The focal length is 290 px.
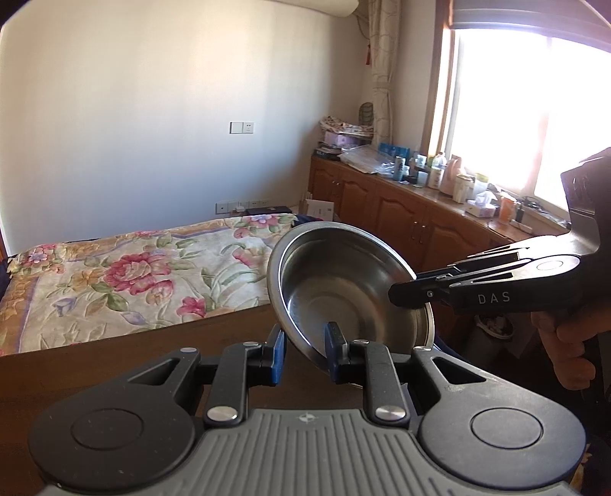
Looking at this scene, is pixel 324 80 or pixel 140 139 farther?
pixel 324 80

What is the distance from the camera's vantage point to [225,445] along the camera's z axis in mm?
49

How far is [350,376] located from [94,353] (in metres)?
0.356

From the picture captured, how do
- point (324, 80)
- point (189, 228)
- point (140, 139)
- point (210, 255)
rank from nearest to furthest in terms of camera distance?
1. point (210, 255)
2. point (189, 228)
3. point (140, 139)
4. point (324, 80)

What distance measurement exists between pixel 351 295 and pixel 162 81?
6.190 feet

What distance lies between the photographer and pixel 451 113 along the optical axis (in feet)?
5.001

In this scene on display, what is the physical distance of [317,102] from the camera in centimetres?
193.3

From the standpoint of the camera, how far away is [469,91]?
1.365 m

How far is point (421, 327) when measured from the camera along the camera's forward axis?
192mm

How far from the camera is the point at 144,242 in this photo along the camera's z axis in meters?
1.064

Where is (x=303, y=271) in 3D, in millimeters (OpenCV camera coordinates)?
(-4, 4, 201)

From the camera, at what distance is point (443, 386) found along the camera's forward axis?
6.7cm

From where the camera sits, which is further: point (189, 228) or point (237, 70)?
point (237, 70)

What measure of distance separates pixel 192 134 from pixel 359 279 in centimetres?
184.5

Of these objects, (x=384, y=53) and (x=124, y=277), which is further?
(x=384, y=53)

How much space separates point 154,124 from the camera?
1.461 meters

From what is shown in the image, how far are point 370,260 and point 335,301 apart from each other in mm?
44

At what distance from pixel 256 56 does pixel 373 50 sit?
0.846m

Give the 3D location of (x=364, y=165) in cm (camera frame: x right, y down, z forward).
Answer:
(34.2, -61.7, 167.3)

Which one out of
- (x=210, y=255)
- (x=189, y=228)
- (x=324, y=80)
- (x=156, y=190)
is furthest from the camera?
(x=324, y=80)

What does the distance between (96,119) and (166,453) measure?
1989mm

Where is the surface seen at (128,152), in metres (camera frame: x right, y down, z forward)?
(-1.159, -0.723, 1.450)

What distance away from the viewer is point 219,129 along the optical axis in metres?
1.703
